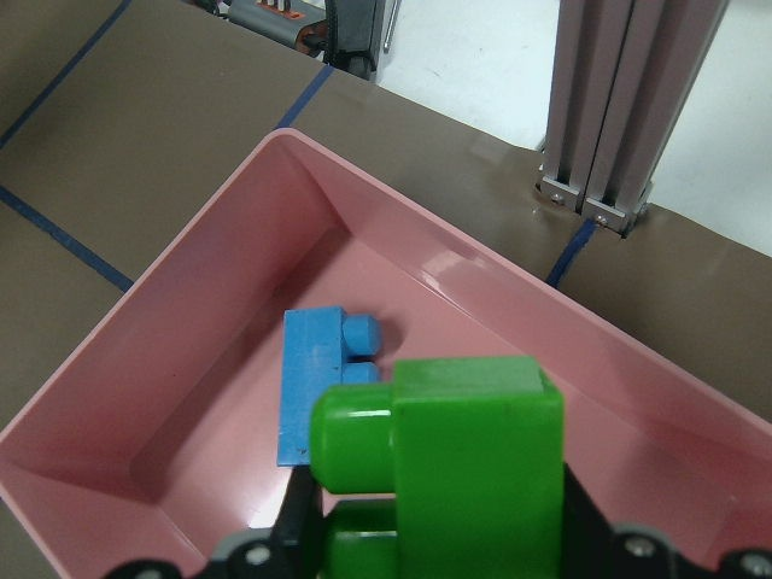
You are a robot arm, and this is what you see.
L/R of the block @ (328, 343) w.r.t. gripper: Left
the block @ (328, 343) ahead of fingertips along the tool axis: 18.3 cm
